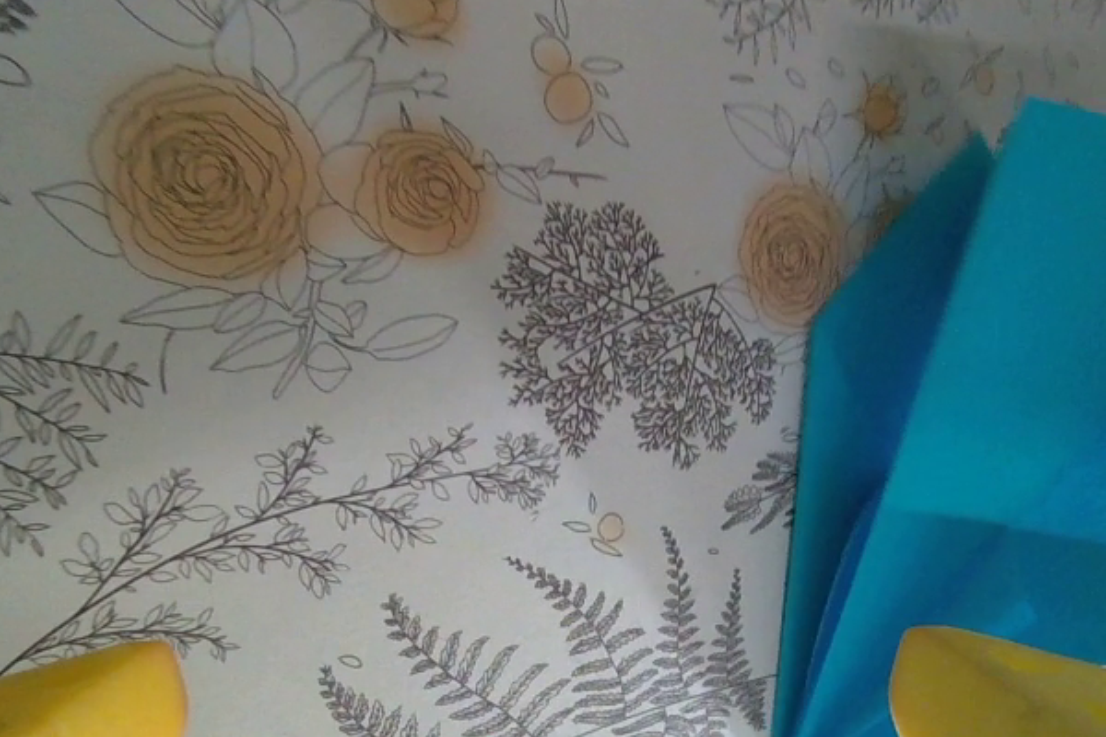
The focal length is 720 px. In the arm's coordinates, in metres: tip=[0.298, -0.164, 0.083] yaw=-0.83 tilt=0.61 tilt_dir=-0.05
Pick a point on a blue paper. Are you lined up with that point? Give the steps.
Blue paper: pixel (955, 408)
Going straight down, the gripper lands at: (394, 560)
Offset right in the picture ≈ 0.135 m
Offset up in the picture ≈ 0.029 m
Picture right, in the arm's axes = (cos(yaw), sin(yaw)) = (cos(-0.83), sin(-0.83)) = (0.675, -0.738)
Picture up, in the arm's axes = (-sin(yaw), cos(yaw)) = (0.738, 0.675)
Move = offset right × picture right + offset up × picture up = 0.135 × (0.675, -0.738) + 0.029 × (0.738, 0.675) = (0.113, -0.080) m
Goal = tip + move = (0.298, -0.164) + (0.113, -0.080) = (0.411, -0.244) m
Distance to move = √(0.113² + (-0.080)²) = 0.138 m
Lined up (within 0.02 m)? 0.138 ≥ 0.02, so no
